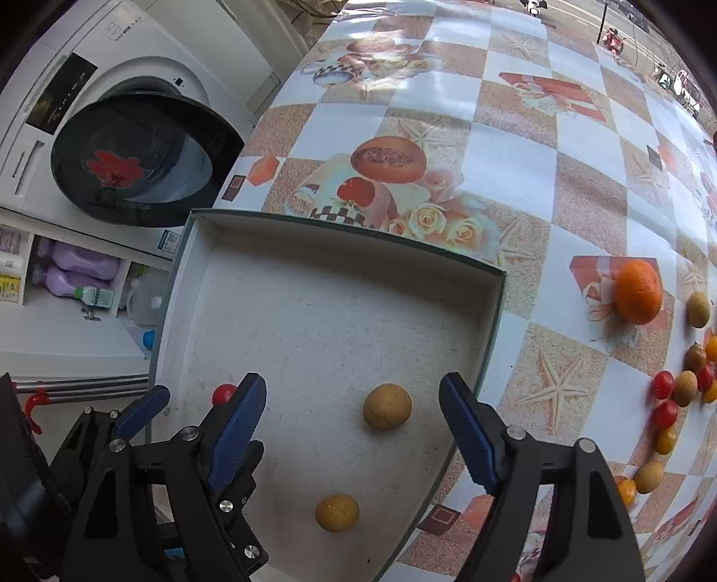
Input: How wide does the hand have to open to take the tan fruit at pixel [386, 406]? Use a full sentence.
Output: The physical width of the tan fruit at pixel [386, 406] comes out to 25 mm.
